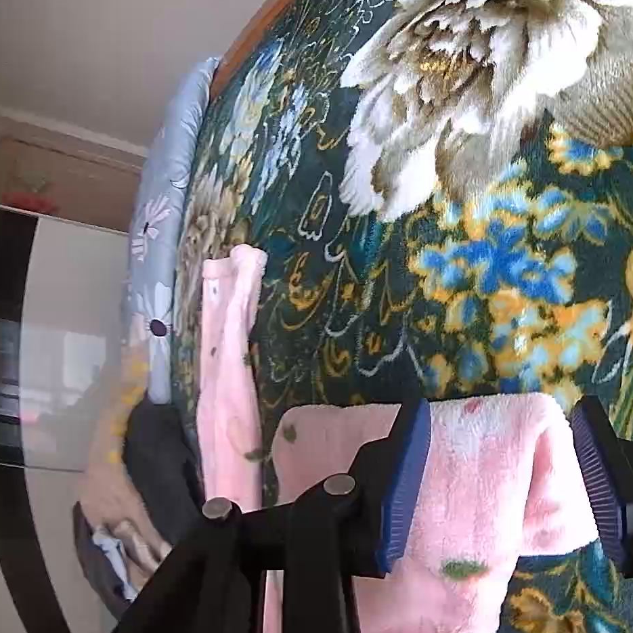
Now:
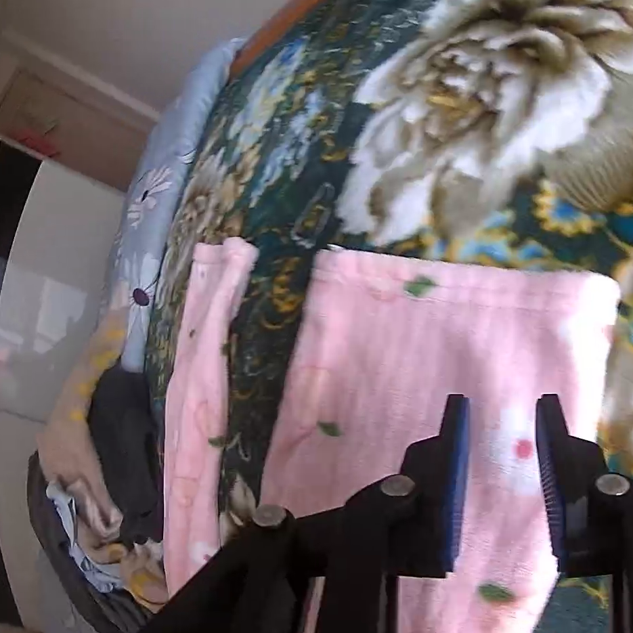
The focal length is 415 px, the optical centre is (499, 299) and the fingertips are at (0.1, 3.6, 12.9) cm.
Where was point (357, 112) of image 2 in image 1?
[346, 96]
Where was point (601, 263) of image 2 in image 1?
[627, 198]
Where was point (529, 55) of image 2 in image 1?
[513, 6]
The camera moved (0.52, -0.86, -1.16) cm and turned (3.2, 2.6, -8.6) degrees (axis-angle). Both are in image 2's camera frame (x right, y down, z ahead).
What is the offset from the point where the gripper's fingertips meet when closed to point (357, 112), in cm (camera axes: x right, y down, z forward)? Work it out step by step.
Same point in image 1: (346, 96)
Lens distortion: too large to triangulate
Depth ≈ 28.5 cm
Right of the camera ≈ -10.9 cm
Down from the camera ≈ -14.5 cm
From the fingertips = (right, down, depth) − fingertips = (-10.9, -14.5, 28.5) − (0.1, 3.6, 12.9) = (-11.0, -18.1, 15.6) cm
Between the fingers? no
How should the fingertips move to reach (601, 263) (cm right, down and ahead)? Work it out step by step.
Same point in image 1: (627, 198)
Lens distortion: too large to triangulate
Depth ≈ 17.0 cm
Right of the camera = (x − centre x) × depth ÷ focal length = (601 − 499) × 17.0 ÷ 415 = 4.2 cm
Down from the camera = (y − centre y) × depth ÷ focal length = (263 − 299) × 17.0 ÷ 415 = -1.5 cm
From the fingertips = (right, down, depth) − fingertips = (4.2, -1.5, 17.0) − (0.1, 3.6, 12.9) = (4.1, -5.1, 4.1) cm
Between the fingers? no
